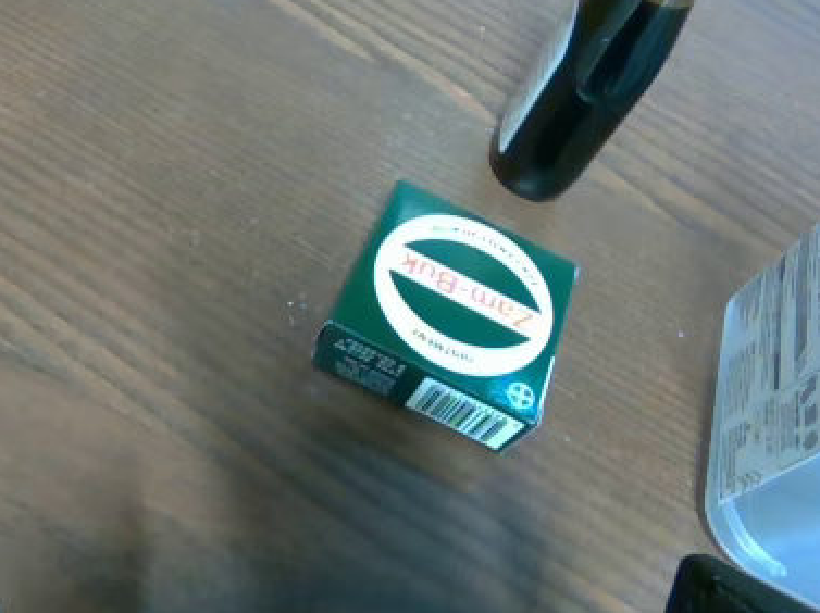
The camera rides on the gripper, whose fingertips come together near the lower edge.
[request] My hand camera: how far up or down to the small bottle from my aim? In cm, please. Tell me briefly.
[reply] Approximately 5.0 centimeters up.
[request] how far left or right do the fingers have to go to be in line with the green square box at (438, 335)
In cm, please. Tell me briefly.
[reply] 3.5 centimeters right.
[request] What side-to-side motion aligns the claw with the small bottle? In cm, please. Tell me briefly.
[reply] 8.7 centimeters right, approximately.
